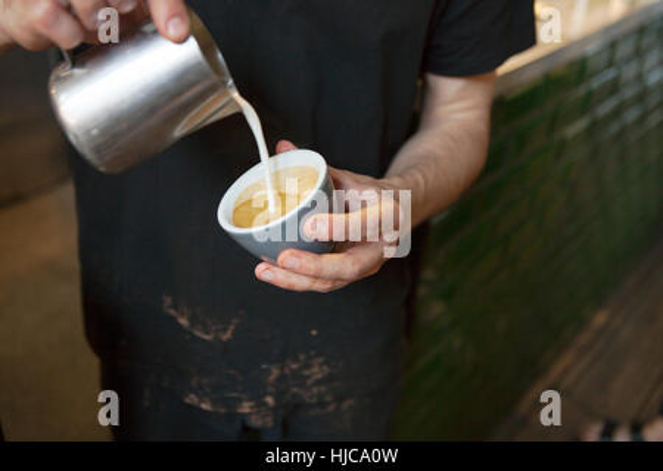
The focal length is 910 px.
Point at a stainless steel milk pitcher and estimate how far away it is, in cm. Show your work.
Position in the image: (140, 94)
Edges: (58, 119), (226, 68)
Apparent span = √((226 - 58)² + (119 - 68)²) = 176 px
Physical span ≈ 11.1 cm
Depth = focal length × physical span / apparent span = 910 × 11.1 / 176 = 57.4 cm
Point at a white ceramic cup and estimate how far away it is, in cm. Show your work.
Position in the image: (289, 221)
Edges: (240, 245), (326, 168)
Apparent span = √((326 - 240)² + (245 - 168)²) = 115 px
Physical span ≈ 7.4 cm
Depth = focal length × physical span / apparent span = 910 × 7.4 / 115 = 58.6 cm
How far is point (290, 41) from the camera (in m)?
0.68
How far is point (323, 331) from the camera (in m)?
0.78
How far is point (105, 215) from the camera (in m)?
0.76
